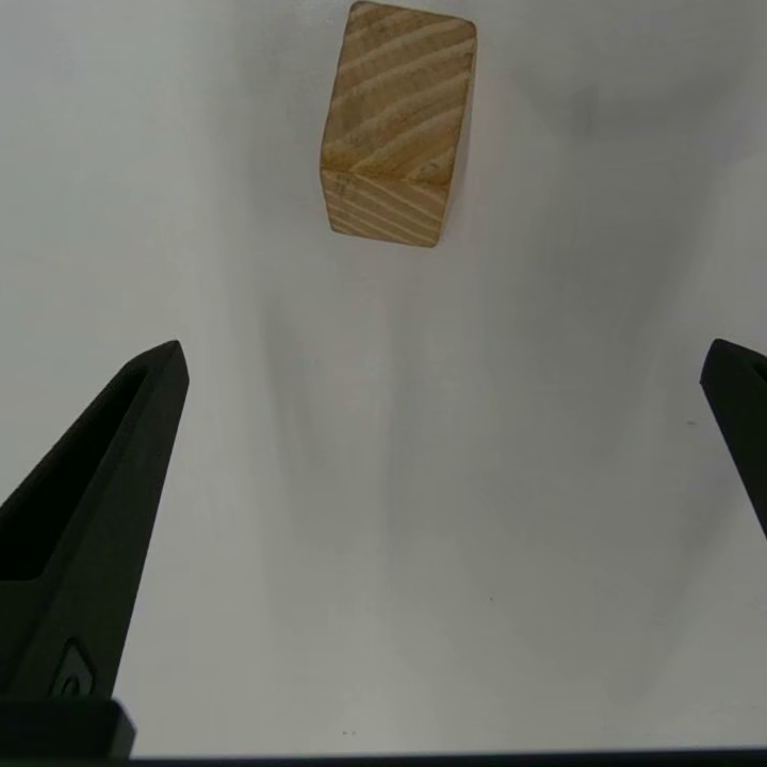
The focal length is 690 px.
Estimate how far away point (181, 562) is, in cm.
24.5
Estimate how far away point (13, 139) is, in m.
0.157
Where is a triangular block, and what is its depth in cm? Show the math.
Pixel: (400, 128)
Edge pixels: (328, 112), (461, 136)
Span in pixels = sqrt((461 - 328)^2 + (136 - 112)^2) = 135 px
Physical span ≈ 2.5 cm
Distance from the camera = focal length * physical span / span in pixels = 690 * 2.5 / 135 = 12.8 cm
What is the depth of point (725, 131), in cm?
13.8
